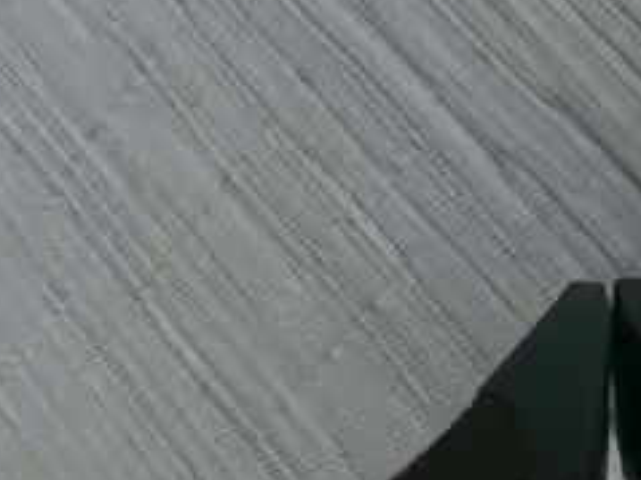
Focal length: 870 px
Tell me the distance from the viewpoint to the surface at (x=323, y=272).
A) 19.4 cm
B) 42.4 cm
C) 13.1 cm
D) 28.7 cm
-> C)
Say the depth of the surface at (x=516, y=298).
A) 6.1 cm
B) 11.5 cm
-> B)
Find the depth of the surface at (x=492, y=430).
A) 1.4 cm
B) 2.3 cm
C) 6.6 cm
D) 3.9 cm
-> C)
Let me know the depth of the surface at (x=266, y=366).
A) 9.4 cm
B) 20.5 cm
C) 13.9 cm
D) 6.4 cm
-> C)
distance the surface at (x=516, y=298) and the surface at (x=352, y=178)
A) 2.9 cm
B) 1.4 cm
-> A)
